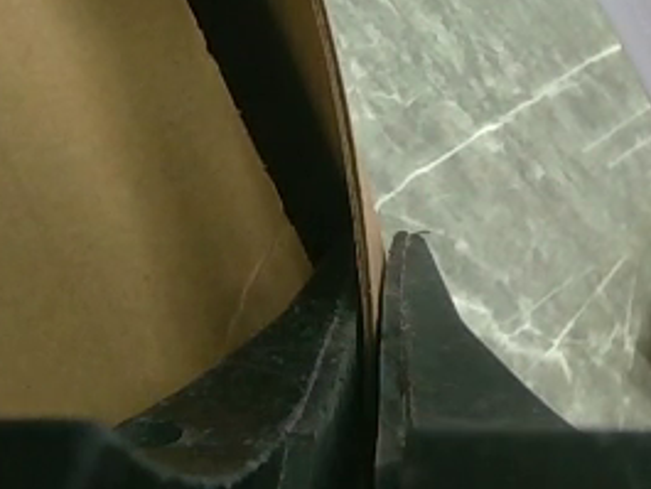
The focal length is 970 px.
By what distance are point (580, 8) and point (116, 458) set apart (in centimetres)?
56.8

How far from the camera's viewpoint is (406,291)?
0.117 m

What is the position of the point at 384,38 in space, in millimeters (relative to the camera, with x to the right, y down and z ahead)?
(27, -96, 444)

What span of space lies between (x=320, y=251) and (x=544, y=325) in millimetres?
374

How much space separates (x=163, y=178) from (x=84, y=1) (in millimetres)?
26

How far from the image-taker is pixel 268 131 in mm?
144

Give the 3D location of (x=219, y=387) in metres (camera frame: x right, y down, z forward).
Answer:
(-0.009, 0.013, 0.090)

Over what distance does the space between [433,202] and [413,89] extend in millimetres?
55

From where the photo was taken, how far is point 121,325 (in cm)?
13.1

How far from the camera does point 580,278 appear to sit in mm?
527

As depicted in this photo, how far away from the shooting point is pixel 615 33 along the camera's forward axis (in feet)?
1.912

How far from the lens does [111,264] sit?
131mm

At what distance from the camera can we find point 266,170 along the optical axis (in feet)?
0.477

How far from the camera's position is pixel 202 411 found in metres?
0.083

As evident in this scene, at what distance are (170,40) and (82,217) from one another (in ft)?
0.094

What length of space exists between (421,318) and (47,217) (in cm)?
5.1

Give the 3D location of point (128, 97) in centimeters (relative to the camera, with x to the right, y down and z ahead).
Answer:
(-2.7, -2.0, 13.3)

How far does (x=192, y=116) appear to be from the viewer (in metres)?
0.139
